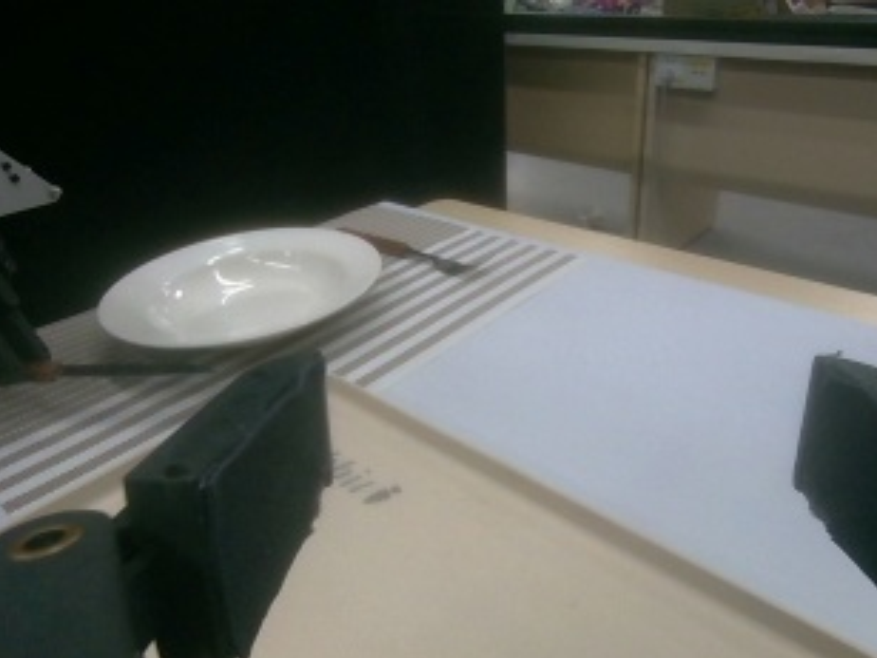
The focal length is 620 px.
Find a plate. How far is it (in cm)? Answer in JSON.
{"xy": [237, 286], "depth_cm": 52.9}
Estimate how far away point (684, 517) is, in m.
0.308
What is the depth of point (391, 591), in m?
0.274
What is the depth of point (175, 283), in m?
0.506
